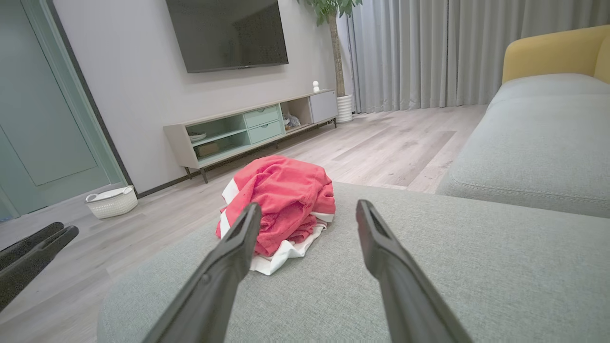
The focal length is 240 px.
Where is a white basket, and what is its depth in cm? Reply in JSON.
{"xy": [109, 200], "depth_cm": 166.0}
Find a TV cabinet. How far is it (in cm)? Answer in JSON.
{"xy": [247, 129], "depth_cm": 219.5}
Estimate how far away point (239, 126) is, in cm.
222.1
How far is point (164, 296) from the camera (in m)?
0.32
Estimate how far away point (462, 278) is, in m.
0.23
